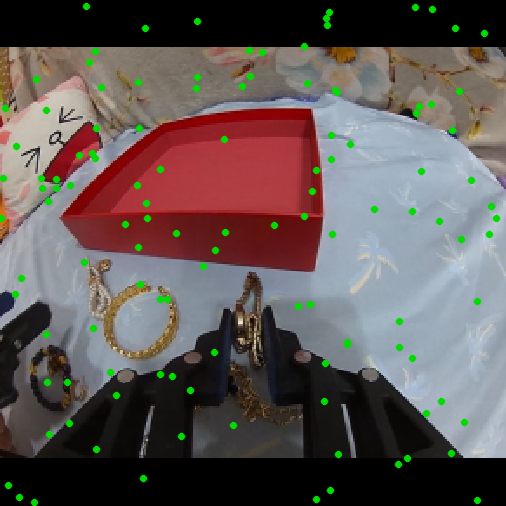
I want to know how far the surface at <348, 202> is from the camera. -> 7.4 inches
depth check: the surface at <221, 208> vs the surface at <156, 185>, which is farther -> The surface at <156, 185>
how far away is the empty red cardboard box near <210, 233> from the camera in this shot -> 5.2 inches
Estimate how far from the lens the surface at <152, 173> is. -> 10.9 inches
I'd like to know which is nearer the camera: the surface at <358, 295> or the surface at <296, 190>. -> The surface at <358, 295>
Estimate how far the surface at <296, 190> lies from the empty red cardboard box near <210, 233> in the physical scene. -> 4.3 inches
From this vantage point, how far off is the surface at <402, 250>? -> 5.8 inches
